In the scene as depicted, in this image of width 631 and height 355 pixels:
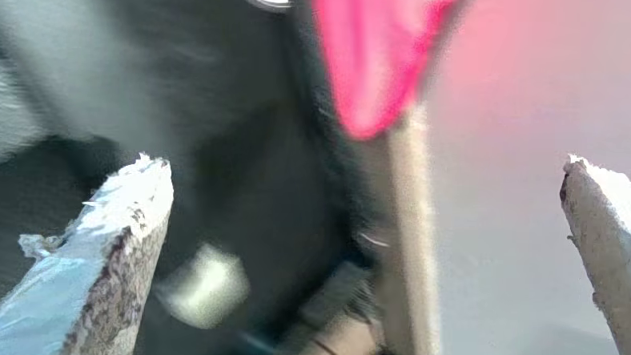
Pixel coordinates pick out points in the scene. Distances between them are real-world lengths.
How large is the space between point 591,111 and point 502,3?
8.5cm

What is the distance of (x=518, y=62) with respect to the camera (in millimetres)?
328

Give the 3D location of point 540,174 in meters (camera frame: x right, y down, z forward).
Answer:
(0.157, -0.002, 0.357)

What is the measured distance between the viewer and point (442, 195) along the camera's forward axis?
0.442m

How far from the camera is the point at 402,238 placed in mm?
505

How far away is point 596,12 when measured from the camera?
279 millimetres

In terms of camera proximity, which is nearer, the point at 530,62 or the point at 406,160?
the point at 530,62

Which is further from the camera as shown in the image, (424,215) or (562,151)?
(424,215)

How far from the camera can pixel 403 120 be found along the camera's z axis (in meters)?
0.424

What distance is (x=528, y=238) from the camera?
39.4 cm

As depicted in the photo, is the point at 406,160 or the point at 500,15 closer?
the point at 500,15

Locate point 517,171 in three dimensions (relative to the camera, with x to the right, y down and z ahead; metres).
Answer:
(0.147, -0.004, 0.371)

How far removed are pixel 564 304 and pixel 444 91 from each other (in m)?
0.196

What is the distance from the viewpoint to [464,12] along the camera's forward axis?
33.8 centimetres

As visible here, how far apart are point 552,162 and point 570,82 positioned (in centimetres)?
6.0

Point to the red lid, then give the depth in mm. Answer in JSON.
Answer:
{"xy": [381, 16], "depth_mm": 312}

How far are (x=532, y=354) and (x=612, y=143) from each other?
23.9 cm

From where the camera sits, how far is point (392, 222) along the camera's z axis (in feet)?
1.641
